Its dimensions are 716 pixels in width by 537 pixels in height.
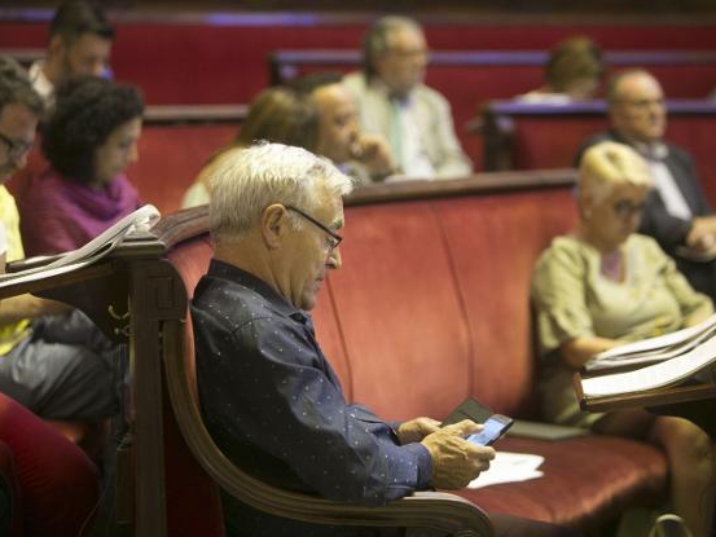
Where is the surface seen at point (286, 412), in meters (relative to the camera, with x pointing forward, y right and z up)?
(4.22, -0.11, -0.23)

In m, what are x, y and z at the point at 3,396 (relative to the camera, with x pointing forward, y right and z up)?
(5.35, -0.72, -0.26)

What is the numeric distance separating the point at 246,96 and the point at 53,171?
636 centimetres

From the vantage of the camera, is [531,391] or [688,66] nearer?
[531,391]

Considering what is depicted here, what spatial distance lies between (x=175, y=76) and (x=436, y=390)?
6.68 m

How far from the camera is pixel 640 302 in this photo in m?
7.23

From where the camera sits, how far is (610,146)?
24.1 ft

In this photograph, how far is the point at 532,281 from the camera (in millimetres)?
7212

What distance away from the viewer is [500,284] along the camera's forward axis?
23.5 feet

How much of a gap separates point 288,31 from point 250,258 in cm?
902

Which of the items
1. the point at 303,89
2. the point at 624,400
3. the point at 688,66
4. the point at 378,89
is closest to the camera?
the point at 624,400

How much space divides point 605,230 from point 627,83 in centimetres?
349

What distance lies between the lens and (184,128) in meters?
9.41

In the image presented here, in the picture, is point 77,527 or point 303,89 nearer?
point 77,527

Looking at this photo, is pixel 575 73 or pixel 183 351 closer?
pixel 183 351

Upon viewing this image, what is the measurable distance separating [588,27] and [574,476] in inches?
356

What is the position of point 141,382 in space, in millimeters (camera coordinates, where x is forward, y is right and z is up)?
(4152, -341, -180)

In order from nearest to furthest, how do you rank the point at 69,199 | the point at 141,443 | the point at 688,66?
the point at 141,443
the point at 69,199
the point at 688,66

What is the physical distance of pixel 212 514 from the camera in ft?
14.9

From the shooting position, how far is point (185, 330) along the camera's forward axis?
4293mm

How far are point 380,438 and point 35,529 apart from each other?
0.91 m

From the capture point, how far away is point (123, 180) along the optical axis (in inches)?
298

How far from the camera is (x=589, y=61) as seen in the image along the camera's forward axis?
12.5 metres
